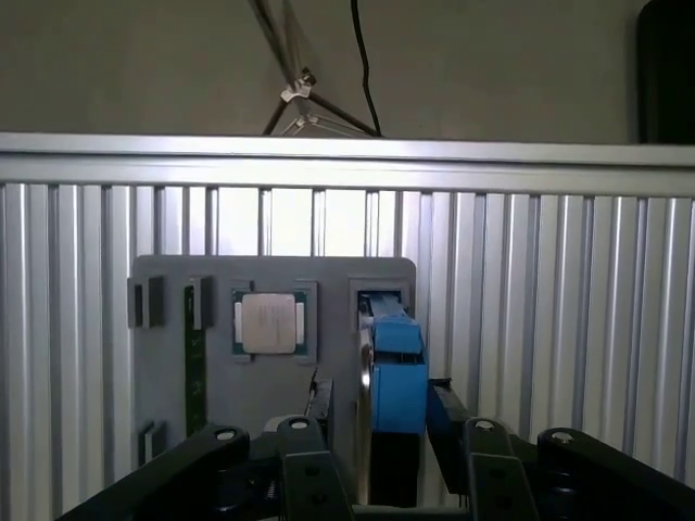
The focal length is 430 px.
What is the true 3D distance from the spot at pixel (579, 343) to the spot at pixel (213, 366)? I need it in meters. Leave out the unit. 0.274
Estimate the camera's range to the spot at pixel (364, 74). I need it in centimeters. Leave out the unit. 110.2
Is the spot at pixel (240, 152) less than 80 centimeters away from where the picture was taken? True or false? True
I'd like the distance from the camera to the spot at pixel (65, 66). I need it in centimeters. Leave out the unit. 111.8
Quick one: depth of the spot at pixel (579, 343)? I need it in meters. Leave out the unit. 0.318
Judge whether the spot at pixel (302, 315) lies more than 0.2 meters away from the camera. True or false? True
